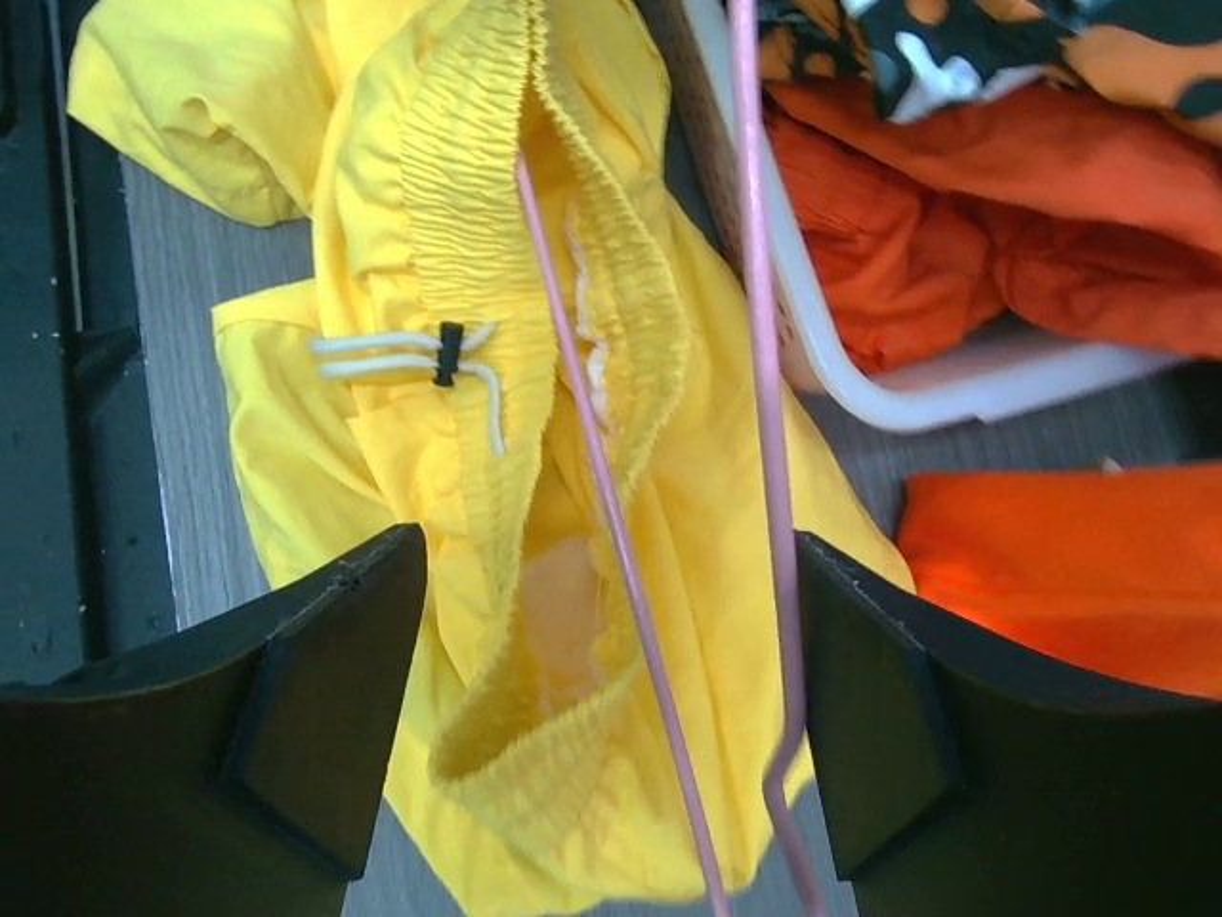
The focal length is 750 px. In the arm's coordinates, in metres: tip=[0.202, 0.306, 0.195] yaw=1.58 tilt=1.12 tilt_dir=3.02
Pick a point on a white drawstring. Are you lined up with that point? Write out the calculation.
White drawstring: pixel (392, 339)
Spot straight below the gripper: (510, 582)
Offset right in the picture ~ -0.047 m
Offset up in the picture ~ 0.084 m
Picture right, in the arm's axes = (cos(yaw), sin(yaw)) = (cos(1.58), sin(1.58)) = (-0.009, 1.000)
Picture up, in the arm's axes = (-sin(yaw), cos(yaw)) = (-1.000, -0.009)
Move = offset right * picture right + offset up * picture up = -0.047 * (-0.009, 1.000) + 0.084 * (-1.000, -0.009) = (-0.084, -0.048) m
Goal = tip + move = (0.202, 0.306) + (-0.084, -0.048) = (0.118, 0.258) m
Length of the move = sqrt((-0.084)**2 + (-0.048)**2) = 0.097 m
Lined up (within 0.02 m)? 0.097 >= 0.02, so no
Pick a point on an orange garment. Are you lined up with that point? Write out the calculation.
Orange garment: pixel (1093, 568)
Spot straight below the gripper: (510, 582)
Offset right in the picture ~ 0.190 m
Offset up in the picture ~ 0.005 m
Picture right, in the arm's axes = (cos(yaw), sin(yaw)) = (cos(1.58), sin(1.58)) = (-0.009, 1.000)
Picture up, in the arm's axes = (-sin(yaw), cos(yaw)) = (-1.000, -0.009)
Move = offset right * picture right + offset up * picture up = 0.190 * (-0.009, 1.000) + 0.005 * (-1.000, -0.009) = (-0.007, 0.190) m
Goal = tip + move = (0.202, 0.306) + (-0.007, 0.190) = (0.195, 0.496) m
Length of the move = sqrt((-0.007)**2 + 0.190**2) = 0.190 m
Lined up (within 0.02 m)? 0.190 >= 0.02, so no
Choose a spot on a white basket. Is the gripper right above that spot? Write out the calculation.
White basket: pixel (1012, 367)
Spot straight below the gripper: (510, 582)
Offset right in the picture ~ 0.183 m
Offset up in the picture ~ 0.083 m
Picture right, in the arm's axes = (cos(yaw), sin(yaw)) = (cos(1.58), sin(1.58)) = (-0.009, 1.000)
Picture up, in the arm's axes = (-sin(yaw), cos(yaw)) = (-1.000, -0.009)
Move = offset right * picture right + offset up * picture up = 0.183 * (-0.009, 1.000) + 0.083 * (-1.000, -0.009) = (-0.085, 0.182) m
Goal = tip + move = (0.202, 0.306) + (-0.085, 0.182) = (0.117, 0.488) m
Length of the move = sqrt((-0.085)**2 + 0.182**2) = 0.201 m
Lined up (within 0.02 m)? 0.201 >= 0.02, so no
